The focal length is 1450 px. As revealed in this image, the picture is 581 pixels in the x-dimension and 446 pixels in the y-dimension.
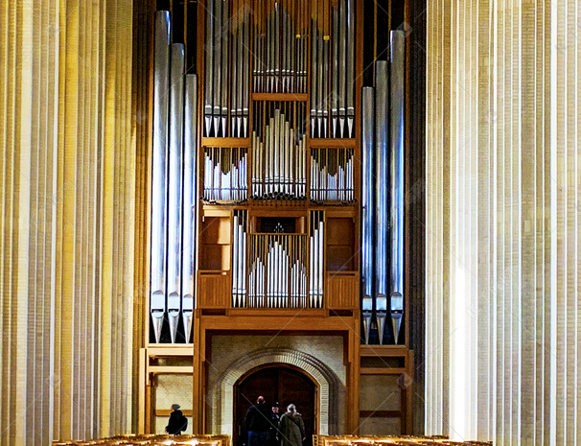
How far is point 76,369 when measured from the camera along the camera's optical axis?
105 feet

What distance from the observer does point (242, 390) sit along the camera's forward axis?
4176cm

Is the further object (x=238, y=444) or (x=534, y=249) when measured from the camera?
(x=238, y=444)

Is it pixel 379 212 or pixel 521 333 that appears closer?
pixel 521 333

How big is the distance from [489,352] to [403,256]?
11.3 meters

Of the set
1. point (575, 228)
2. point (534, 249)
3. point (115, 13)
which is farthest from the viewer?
point (115, 13)

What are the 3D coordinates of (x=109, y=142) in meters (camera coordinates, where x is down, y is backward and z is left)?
(-2.09, -37.66, 4.69)

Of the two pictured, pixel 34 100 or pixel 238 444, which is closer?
pixel 34 100

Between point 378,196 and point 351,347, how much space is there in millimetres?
4273

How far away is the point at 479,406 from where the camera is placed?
1160 inches

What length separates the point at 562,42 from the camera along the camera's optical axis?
70.9 feet

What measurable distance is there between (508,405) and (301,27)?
16.9 m

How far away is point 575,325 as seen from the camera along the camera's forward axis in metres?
20.2

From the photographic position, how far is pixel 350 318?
39.2 m

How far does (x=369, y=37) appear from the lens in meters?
41.2

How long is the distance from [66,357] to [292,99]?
41.8 feet

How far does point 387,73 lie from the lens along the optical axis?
1601 inches

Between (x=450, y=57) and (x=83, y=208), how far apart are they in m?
10.2

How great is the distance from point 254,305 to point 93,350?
20.2ft

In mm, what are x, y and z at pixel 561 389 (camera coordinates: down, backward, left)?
(2364, -20657, -3839)

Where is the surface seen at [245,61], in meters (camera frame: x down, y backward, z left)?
(-4.51, -40.60, 1.25)

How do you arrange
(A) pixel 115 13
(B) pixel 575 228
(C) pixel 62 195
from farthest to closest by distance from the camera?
(A) pixel 115 13 → (C) pixel 62 195 → (B) pixel 575 228

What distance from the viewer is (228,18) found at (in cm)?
4093
